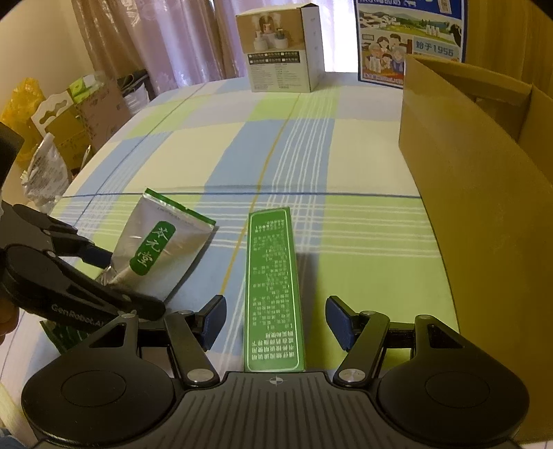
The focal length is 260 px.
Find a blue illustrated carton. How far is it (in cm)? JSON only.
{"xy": [408, 38], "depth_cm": 33.4}
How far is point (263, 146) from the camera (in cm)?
34.3
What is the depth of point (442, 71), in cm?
20.0
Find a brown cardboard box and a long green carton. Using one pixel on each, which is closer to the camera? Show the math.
Brown cardboard box: pixel (483, 179), depth ≈ 11.6 cm
Long green carton: pixel (273, 286), depth ≈ 14.3 cm
Comparison: 11.6 < 14.3
Closer: brown cardboard box
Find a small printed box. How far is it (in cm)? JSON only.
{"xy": [282, 51], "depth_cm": 39.3}
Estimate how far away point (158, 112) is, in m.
0.53
